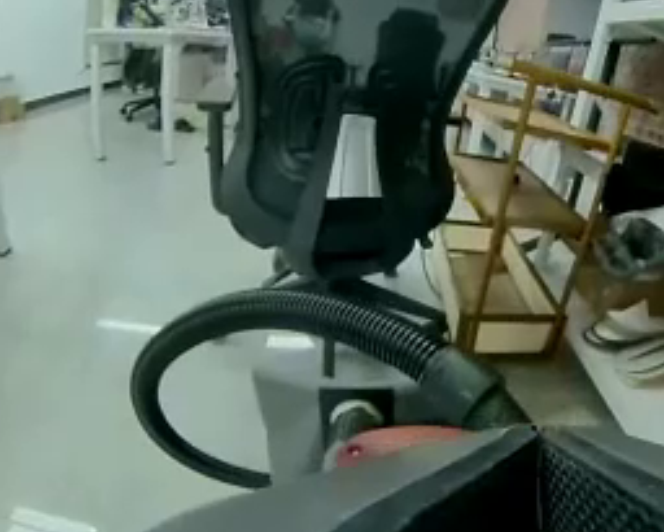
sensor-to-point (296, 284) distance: 112cm
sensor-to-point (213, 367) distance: 108cm
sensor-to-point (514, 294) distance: 123cm
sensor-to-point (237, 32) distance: 64cm
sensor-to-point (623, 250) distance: 83cm
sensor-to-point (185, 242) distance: 165cm
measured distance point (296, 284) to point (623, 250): 88cm
